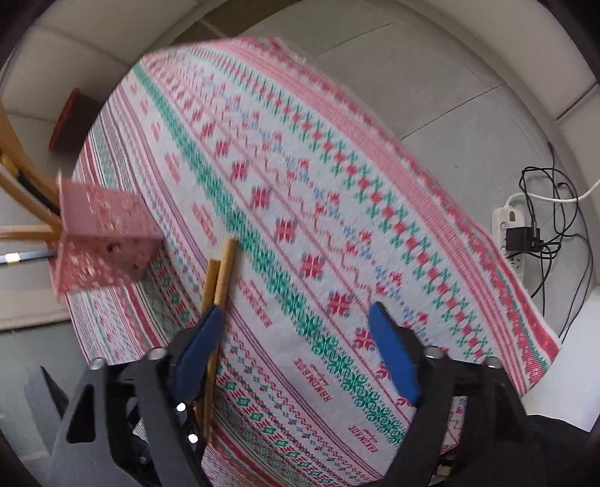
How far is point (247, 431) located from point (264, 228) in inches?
7.29

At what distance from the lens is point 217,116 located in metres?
0.17

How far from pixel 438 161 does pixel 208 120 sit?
37.1cm

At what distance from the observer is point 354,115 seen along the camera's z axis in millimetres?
134

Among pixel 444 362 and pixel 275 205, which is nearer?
pixel 444 362

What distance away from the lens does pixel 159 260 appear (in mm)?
187

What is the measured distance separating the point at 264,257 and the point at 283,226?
0.03 meters

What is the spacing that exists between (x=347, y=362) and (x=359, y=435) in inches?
2.83

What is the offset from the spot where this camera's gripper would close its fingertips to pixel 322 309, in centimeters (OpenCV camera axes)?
(1.5, 0.2, 1.0)

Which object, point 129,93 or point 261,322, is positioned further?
point 129,93

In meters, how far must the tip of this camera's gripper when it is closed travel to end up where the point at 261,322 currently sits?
0.04

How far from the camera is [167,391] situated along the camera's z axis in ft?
0.20

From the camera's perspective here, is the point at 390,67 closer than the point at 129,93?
No

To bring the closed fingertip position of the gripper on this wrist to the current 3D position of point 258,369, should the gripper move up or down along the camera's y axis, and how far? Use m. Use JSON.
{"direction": "down", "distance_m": 0.055}

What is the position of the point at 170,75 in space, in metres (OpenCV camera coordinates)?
(-0.162, -0.222, 0.200)

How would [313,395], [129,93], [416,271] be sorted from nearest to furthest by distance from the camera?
[416,271] < [313,395] < [129,93]

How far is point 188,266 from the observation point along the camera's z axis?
0.17 m

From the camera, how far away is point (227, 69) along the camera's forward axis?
0.17 meters

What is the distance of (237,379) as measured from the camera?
0.16m

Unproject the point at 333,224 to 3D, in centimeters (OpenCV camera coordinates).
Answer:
(2.2, -1.4, 13.6)

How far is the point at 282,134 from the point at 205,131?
75mm

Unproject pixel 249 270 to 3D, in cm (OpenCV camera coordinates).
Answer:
(-3.2, 1.5, 15.6)

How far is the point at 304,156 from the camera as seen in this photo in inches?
5.59

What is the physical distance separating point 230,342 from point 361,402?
0.11 meters

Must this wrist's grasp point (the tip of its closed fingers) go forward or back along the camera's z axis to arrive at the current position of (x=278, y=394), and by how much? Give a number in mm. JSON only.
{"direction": "forward", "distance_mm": 21}

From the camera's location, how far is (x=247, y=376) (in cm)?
15.8

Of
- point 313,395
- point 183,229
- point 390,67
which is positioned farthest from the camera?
point 390,67
